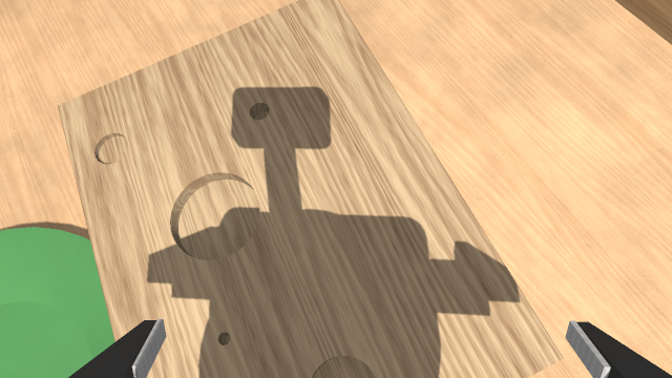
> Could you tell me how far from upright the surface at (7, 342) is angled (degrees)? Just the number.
90
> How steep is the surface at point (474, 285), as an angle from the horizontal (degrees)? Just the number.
0
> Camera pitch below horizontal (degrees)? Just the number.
68
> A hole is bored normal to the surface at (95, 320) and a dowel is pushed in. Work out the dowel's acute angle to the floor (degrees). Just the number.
69
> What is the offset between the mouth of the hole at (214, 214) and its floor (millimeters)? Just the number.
9
